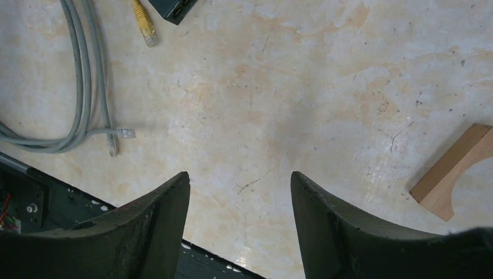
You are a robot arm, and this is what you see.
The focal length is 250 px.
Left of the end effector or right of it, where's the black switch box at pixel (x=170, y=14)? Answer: left
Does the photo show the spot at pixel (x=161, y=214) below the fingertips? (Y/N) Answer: Y
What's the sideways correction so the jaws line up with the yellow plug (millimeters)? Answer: left 102 mm
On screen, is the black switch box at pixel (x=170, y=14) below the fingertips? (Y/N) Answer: N
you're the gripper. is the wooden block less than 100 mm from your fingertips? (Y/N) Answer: N
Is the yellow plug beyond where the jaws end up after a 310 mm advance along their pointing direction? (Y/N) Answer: N
